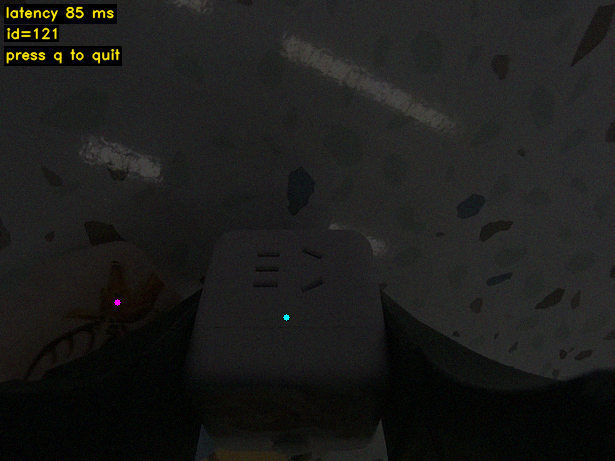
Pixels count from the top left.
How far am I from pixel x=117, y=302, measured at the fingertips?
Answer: Approx. 67 mm.
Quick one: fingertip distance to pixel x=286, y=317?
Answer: Approx. 43 mm.
